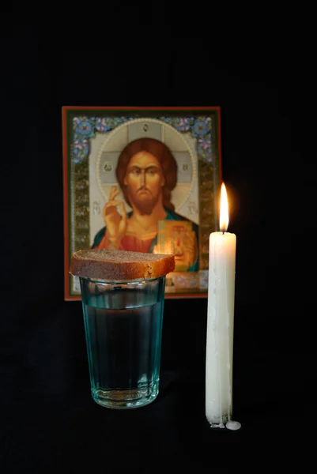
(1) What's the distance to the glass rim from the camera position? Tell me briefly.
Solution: 69.5 cm or so.
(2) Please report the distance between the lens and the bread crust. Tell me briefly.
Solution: Roughly 69.0 cm from the viewpoint.
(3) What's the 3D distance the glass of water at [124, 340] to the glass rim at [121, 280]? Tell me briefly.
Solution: My estimate is 5.3 cm.
